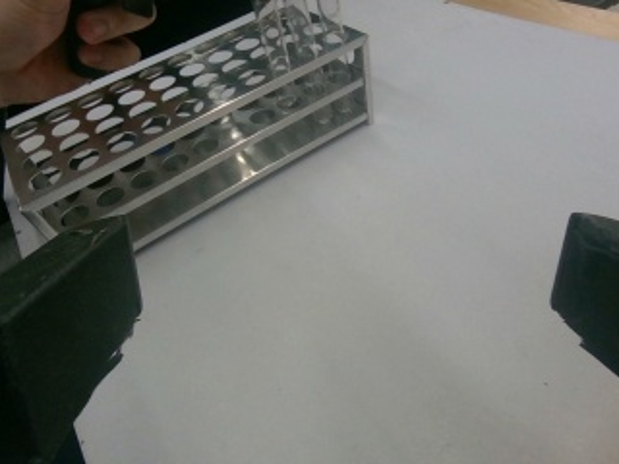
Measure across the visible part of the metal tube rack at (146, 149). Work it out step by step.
Physical span ≈ 24.1 cm
Opposite edges: (22, 210), (368, 59)
Apparent span = √((368 − 22)² + (210 − 59)²) = 378 px
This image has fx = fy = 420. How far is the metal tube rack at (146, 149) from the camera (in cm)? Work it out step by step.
Depth = focal length × physical span / apparent span = 420 × 24.1 / 378 = 26.8 cm
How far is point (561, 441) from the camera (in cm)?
17.4
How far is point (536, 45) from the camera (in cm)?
38.2
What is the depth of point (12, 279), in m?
0.06
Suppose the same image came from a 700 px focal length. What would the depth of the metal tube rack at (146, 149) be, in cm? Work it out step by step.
Depth = focal length × physical span / apparent span = 700 × 24.1 / 378 = 44.6 cm
